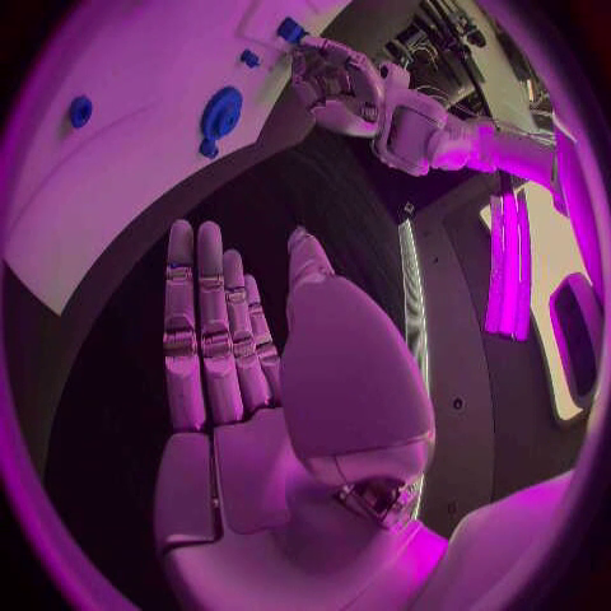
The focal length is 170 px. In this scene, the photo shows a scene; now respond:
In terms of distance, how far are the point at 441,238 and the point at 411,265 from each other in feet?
1.823

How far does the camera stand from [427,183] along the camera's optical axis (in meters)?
2.099

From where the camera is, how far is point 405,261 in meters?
2.250

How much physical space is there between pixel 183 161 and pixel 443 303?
7.346 feet

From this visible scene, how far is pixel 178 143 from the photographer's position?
0.128m

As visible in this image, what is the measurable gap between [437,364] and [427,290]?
0.781 metres

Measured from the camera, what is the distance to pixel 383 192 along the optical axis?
7.930 ft

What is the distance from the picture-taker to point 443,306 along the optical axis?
5.033 feet

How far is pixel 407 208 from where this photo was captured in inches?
97.07

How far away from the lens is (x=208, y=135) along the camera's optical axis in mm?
150

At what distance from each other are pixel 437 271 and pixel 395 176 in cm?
138.8

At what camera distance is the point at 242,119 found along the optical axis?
0.197 metres

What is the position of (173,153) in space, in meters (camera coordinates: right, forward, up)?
(-0.143, 0.131, 0.136)

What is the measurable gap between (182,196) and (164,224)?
45 mm

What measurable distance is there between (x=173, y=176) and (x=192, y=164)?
34mm

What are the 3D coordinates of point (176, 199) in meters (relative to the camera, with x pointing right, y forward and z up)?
(-0.189, 0.200, 0.128)

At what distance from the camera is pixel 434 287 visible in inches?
67.69

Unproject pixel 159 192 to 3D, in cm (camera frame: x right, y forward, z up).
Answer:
(-17.4, 15.1, 11.0)
